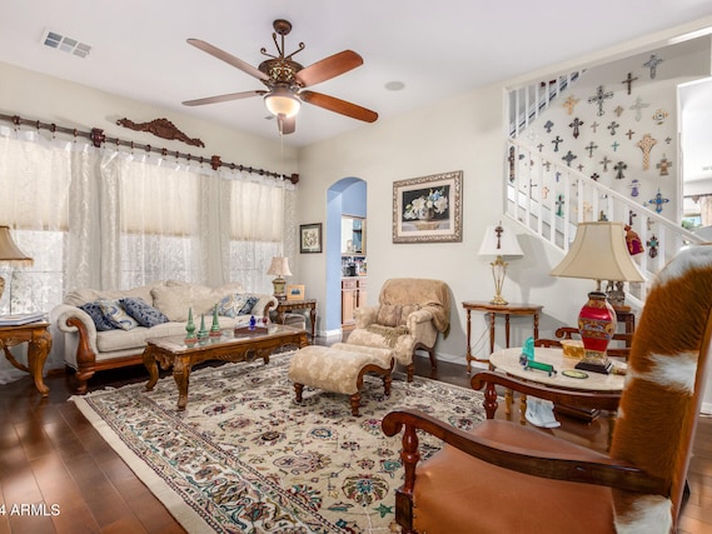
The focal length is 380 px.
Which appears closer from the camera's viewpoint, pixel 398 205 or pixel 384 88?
pixel 384 88

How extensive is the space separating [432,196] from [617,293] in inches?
89.0

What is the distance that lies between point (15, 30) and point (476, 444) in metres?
4.54

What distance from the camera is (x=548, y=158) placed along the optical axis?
3.50 meters

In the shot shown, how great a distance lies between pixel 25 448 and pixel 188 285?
100 inches

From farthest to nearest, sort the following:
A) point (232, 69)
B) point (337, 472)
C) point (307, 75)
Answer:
1. point (232, 69)
2. point (307, 75)
3. point (337, 472)

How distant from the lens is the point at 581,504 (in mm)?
987

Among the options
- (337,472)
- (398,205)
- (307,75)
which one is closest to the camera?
(337,472)

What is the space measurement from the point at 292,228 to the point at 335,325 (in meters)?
1.72

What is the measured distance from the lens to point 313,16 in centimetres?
292

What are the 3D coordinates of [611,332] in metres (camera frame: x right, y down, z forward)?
(1.26, 0.32, 1.83)

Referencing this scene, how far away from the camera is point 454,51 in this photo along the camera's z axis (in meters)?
3.39

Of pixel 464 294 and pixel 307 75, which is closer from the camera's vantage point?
pixel 307 75

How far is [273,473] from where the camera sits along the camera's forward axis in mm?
2001

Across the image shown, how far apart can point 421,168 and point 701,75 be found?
286 cm

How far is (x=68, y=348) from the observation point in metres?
3.75

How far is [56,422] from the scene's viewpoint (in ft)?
8.81

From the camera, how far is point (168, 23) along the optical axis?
308 cm

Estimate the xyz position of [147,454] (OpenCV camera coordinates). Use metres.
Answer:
(-1.18, 1.07, 2.21)

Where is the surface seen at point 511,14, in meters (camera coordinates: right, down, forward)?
(1.18, -1.91, 2.83)

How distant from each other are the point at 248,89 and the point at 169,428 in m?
3.42

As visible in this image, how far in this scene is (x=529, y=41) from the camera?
10.5 feet

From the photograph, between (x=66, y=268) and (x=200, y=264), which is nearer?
(x=66, y=268)
